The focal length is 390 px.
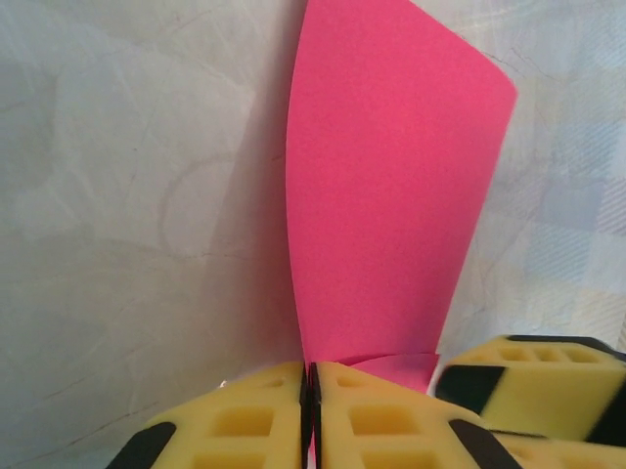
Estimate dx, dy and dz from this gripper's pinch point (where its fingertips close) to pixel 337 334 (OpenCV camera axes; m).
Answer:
(0.009, -0.005, 0.025)

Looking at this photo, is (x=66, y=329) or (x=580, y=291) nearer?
(x=66, y=329)

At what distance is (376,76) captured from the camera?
4.22 inches

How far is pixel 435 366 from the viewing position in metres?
0.16

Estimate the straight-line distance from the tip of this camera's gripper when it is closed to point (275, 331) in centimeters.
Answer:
1.6

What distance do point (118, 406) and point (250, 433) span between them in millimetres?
29

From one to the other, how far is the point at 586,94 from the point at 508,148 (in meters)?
0.11

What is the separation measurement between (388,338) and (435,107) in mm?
81

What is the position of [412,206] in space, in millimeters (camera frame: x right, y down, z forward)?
(36, -10, 131)

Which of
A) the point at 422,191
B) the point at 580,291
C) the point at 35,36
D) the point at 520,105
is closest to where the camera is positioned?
the point at 35,36

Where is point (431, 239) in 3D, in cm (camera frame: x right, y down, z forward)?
(4.7, 0.2, 14.4)

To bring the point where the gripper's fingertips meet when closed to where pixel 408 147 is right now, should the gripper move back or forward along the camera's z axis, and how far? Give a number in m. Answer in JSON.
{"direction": "forward", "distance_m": 0.030}

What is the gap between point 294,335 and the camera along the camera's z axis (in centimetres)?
10.7

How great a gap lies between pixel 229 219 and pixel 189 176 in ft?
0.04

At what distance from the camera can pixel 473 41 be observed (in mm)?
137

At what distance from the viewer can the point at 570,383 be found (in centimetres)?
13.3

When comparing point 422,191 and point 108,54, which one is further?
point 422,191

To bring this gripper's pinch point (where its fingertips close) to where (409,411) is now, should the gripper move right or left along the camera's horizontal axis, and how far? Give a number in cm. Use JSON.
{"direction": "right", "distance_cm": 1.7}

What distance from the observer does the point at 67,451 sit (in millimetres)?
73

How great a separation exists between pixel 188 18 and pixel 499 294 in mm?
193

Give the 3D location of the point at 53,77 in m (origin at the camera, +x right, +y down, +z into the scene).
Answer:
(-0.040, -0.025, 0.060)

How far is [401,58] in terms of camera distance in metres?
0.11

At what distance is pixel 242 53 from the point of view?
0.261 feet

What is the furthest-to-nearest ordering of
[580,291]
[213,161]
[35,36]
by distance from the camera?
[580,291] → [213,161] → [35,36]

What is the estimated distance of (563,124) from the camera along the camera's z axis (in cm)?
21.5

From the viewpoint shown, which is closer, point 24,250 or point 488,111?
point 24,250
